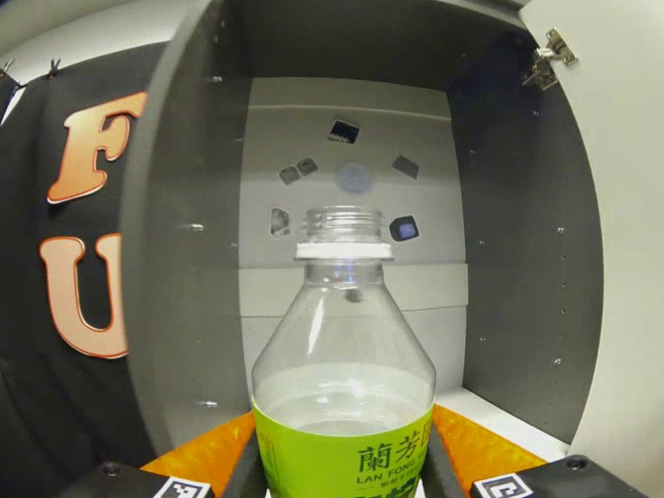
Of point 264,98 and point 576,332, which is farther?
point 264,98

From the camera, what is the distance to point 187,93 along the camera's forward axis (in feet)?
0.66

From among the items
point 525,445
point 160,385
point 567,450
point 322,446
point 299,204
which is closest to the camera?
point 322,446

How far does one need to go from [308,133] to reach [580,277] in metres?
0.45

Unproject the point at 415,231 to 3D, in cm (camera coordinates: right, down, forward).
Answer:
(13.0, -3.2, 48.2)

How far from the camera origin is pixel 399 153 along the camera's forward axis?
498 millimetres

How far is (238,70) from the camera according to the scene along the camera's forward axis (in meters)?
0.37

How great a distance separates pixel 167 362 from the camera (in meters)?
0.18

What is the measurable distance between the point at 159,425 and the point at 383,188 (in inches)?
17.83

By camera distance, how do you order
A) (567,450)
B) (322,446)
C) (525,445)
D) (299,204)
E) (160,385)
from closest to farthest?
(322,446)
(160,385)
(567,450)
(525,445)
(299,204)

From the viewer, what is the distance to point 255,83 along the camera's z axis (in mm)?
481

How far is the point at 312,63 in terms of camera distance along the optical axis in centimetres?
44.7

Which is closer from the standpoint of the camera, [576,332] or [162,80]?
[162,80]

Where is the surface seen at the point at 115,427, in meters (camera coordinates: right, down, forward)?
(-0.558, 0.501, 0.532)

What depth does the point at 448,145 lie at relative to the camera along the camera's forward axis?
0.51m

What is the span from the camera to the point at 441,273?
0.47 meters

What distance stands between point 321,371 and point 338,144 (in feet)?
1.52

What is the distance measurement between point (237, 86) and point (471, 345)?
563 millimetres

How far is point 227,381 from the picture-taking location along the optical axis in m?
0.31

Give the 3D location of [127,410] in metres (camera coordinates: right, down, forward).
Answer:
(-0.492, 0.424, 0.537)

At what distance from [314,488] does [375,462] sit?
25 millimetres

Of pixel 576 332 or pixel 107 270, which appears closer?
pixel 576 332

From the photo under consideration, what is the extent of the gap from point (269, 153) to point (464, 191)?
1.060 feet
